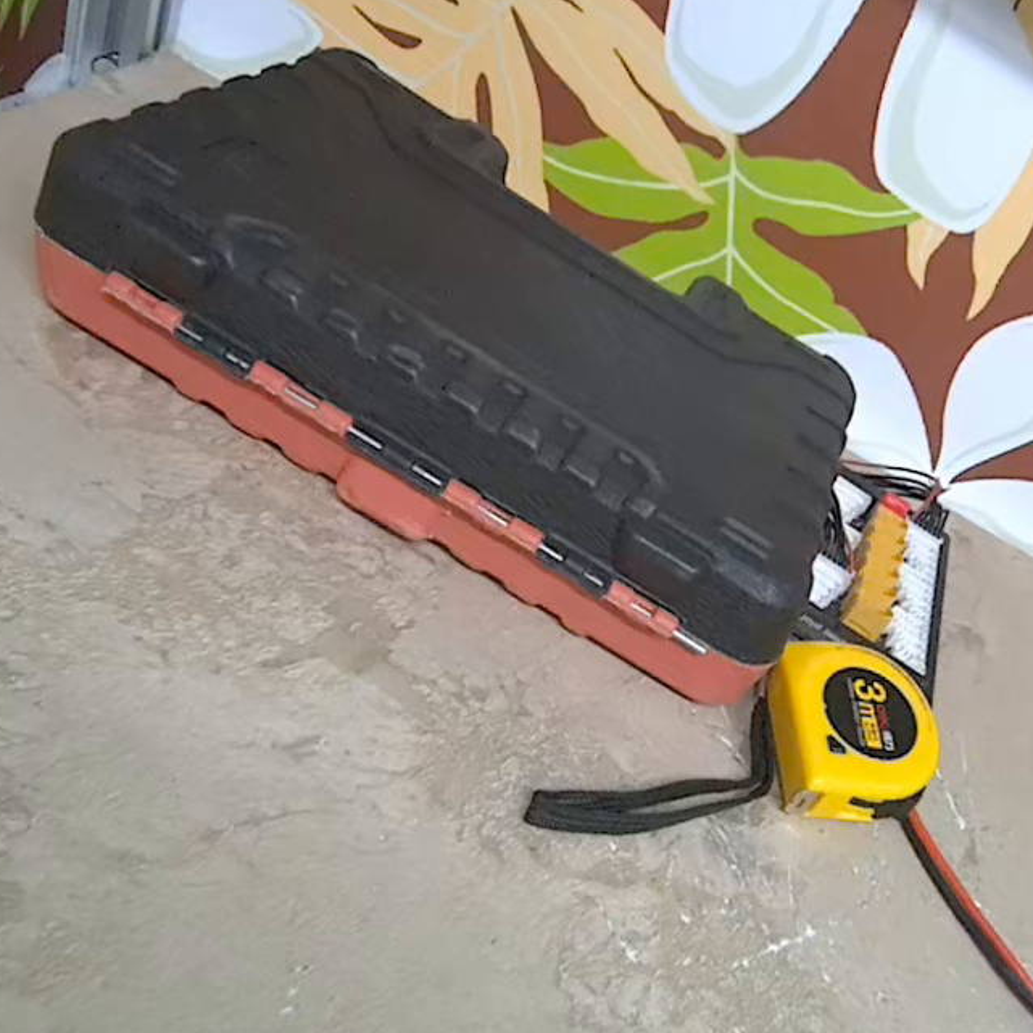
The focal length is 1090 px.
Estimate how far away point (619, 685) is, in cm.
36.0
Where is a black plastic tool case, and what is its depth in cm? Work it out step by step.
Location: (290, 199)
Edge pixels: (133, 113), (819, 537)
Size in the image = √((819 - 133)² + (537 - 113)²) = 806 px
Actual size ≈ 25.6 cm
Depth = focal length × actual size / size in the image = 1090 × 25.6 / 806 = 34.6 cm
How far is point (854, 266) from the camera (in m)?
0.562
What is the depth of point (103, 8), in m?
0.521
